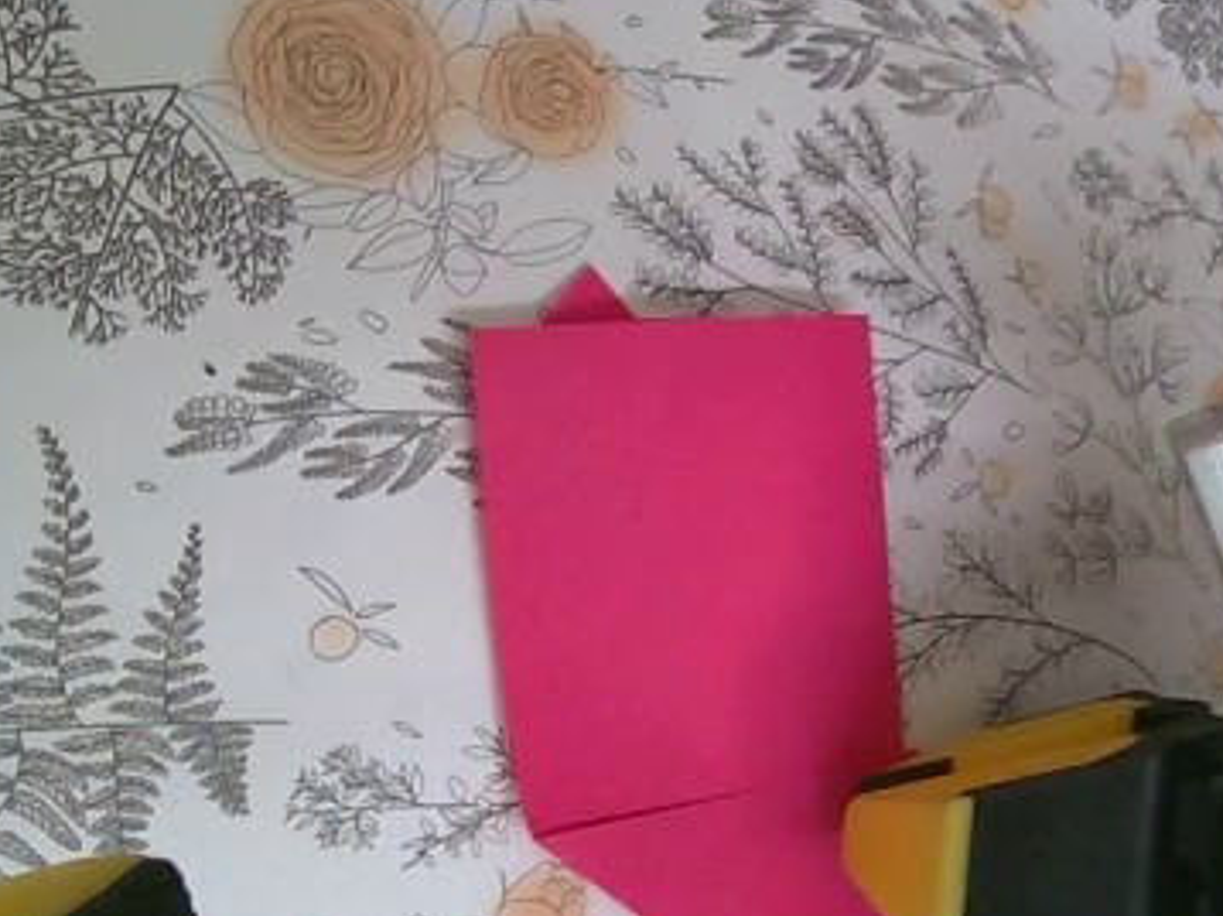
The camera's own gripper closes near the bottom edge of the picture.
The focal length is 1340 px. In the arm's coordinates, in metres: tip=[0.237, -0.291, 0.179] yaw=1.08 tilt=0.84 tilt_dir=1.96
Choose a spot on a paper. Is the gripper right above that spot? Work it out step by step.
Paper: at (684, 487)
Where the gripper would land: (259, 759)
Offset right in the picture ≈ 0.080 m
Offset up in the picture ≈ 0.050 m
Picture right, in the arm's axes = (cos(yaw), sin(yaw)) = (cos(1.08), sin(1.08)) = (0.471, 0.882)
Picture up, in the arm's axes = (-sin(yaw), cos(yaw)) = (-0.882, 0.471)
Move = offset right × picture right + offset up × picture up = 0.080 × (0.471, 0.882) + 0.050 × (-0.882, 0.471) = (-0.006, 0.094) m
Target = tip + move = (0.237, -0.291) + (-0.006, 0.094) = (0.231, -0.197) m
Distance to move = √((-0.006)² + 0.094²) = 0.094 m
Lined up (within 0.02 m)? 0.094 ≥ 0.02, so no
